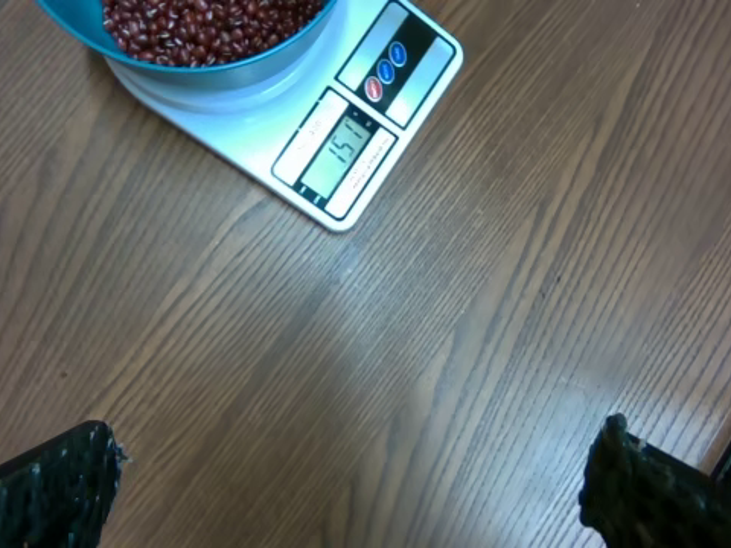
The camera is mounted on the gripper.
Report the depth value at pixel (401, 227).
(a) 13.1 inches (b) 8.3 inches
a
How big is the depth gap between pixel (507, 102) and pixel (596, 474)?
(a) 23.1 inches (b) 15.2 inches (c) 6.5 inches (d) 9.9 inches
d
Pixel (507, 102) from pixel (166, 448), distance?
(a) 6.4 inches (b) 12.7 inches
b
